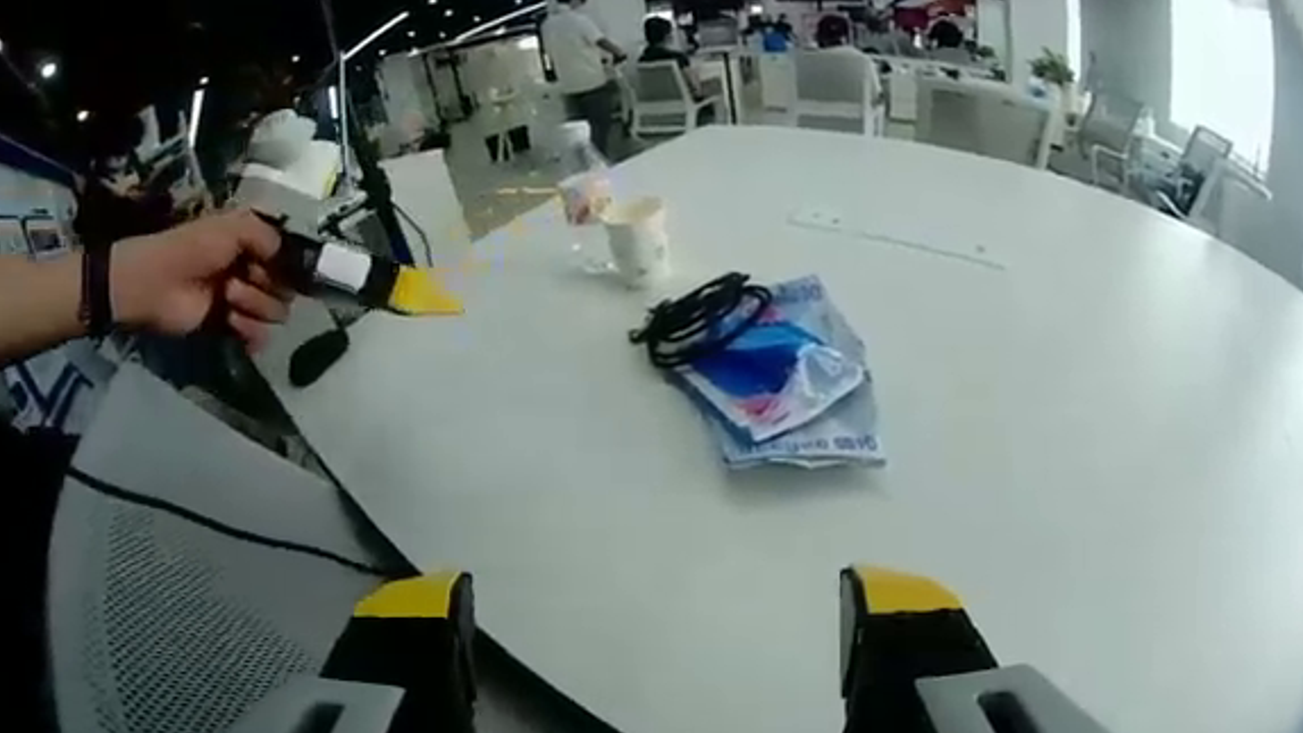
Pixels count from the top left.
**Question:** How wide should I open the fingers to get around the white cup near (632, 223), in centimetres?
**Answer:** My estimate is 5.9 cm.

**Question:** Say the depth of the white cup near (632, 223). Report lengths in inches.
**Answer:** Its depth is about 18.4 in.

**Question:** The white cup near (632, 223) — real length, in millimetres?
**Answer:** I'd guess 89 mm.

